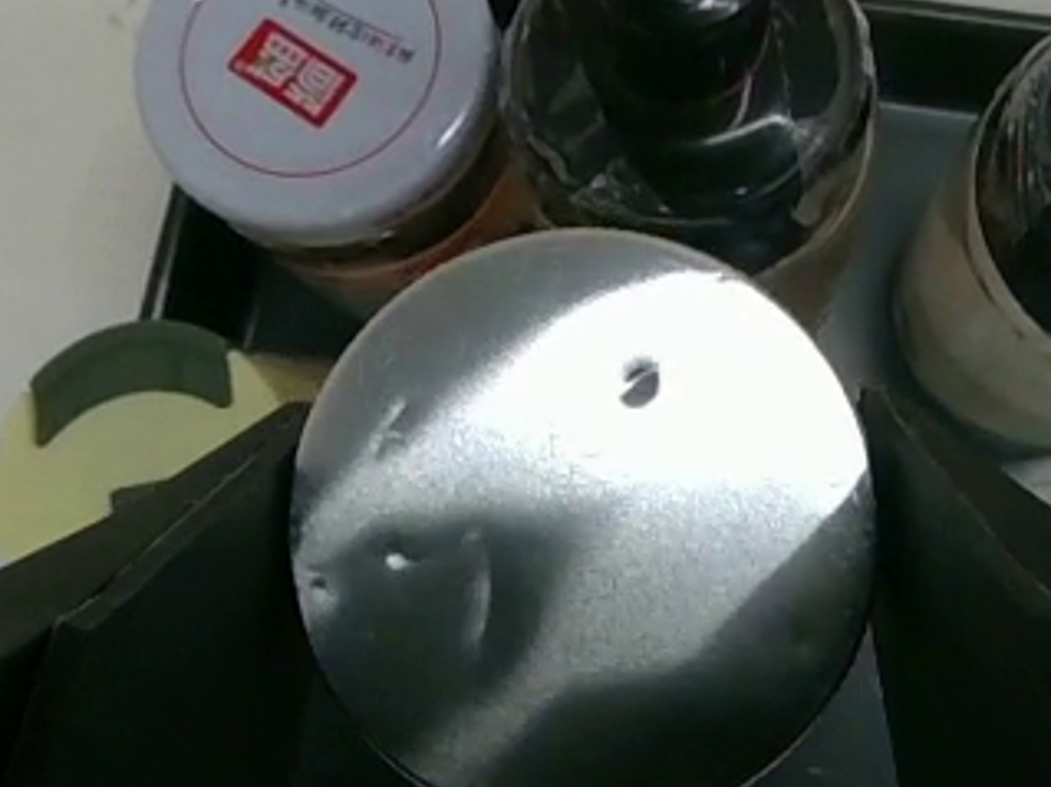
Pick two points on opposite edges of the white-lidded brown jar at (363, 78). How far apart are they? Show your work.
Real size ≈ 5.8 cm
Endpoints: (178, 183), (488, 8)
Size in the image = √((488 - 178)² + (183 - 8)²) = 356 px
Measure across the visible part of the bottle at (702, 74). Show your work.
Real size ≈ 5.7 cm
Endpoints: (522, 6), (870, 139)
Size in the image = √((870 - 522)² + (139 - 6)²) = 373 px
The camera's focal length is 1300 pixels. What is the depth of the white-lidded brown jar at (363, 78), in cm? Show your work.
Distance from the camera = focal length · real size / size in the image = 1300 · 5.8 / 356 = 21.2 cm
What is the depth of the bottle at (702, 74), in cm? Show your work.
Distance from the camera = focal length · real size / size in the image = 1300 · 5.7 / 373 = 19.9 cm
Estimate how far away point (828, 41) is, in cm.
19.4
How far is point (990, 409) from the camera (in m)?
0.257
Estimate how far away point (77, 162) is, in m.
0.316
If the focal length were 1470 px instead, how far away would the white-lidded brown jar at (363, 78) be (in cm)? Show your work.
Distance from the camera = focal length · real size / size in the image = 1470 · 5.8 / 356 = 23.9 cm
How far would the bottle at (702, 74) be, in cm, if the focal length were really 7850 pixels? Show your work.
Distance from the camera = focal length · real size / size in the image = 7850 · 5.7 / 373 = 120.0 cm
